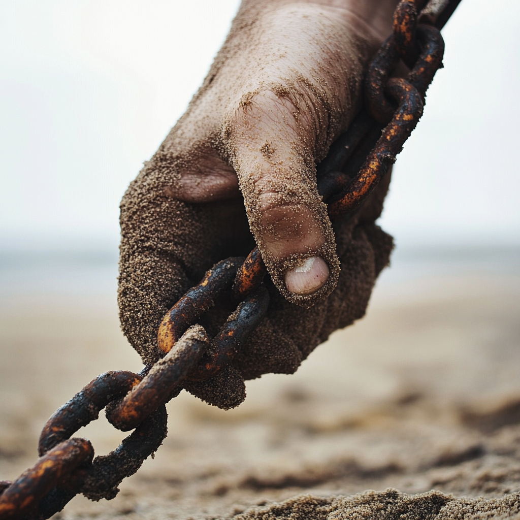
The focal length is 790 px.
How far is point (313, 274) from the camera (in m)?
0.245
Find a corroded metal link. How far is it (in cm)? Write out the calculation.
Location: (383, 147)
Edges: (336, 217), (415, 89)
Span in pixels = sqrt((415 - 336)**2 + (217 - 89)**2) = 150 px
Physical span ~ 5.0 cm
Distance = focal length * physical span / span in pixels = 790 * 5.0 / 150 = 26.3 cm
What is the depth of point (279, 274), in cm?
24.6
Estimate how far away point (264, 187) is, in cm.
23.9
